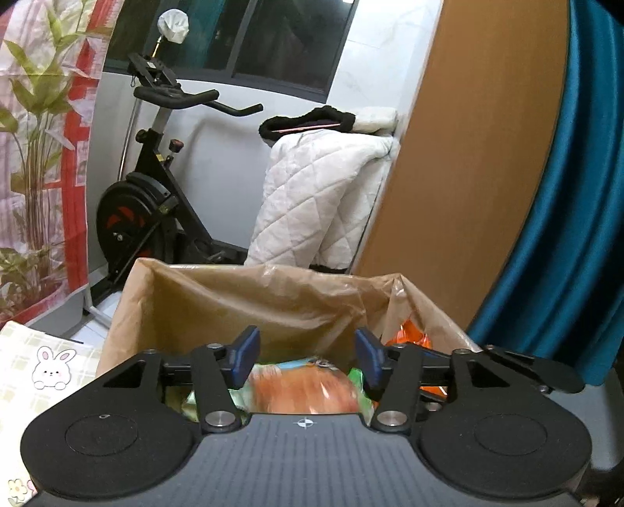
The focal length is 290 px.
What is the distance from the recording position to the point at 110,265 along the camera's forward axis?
111.5cm

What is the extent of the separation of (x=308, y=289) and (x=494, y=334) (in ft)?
1.68

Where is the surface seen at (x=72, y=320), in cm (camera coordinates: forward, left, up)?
(82.8, 91.2, -21.9)

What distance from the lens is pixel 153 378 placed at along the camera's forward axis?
7.2 cm

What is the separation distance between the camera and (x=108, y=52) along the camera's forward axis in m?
0.83

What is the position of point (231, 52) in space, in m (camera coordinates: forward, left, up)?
(1.071, 0.368, 0.984)

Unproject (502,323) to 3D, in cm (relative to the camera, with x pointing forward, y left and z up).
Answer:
(54.5, -43.0, -13.5)

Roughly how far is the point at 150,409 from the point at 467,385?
83 mm

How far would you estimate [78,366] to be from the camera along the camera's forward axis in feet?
1.02

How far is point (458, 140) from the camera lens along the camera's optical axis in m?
0.46

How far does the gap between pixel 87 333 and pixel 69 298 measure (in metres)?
0.16

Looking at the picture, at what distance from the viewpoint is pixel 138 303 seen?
0.19 m

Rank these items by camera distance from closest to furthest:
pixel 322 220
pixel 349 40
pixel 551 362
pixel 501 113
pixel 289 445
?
pixel 289 445, pixel 551 362, pixel 501 113, pixel 322 220, pixel 349 40

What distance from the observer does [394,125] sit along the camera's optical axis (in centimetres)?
72.2

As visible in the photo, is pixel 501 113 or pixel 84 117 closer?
pixel 501 113

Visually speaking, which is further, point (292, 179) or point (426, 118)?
point (292, 179)

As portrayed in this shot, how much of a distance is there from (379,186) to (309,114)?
334 millimetres

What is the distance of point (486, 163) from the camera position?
464mm

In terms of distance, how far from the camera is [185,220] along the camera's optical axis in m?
0.99

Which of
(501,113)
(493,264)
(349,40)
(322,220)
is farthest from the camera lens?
(349,40)

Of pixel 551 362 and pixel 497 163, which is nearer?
pixel 551 362

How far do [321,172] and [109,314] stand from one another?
1026 millimetres

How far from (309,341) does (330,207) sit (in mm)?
426
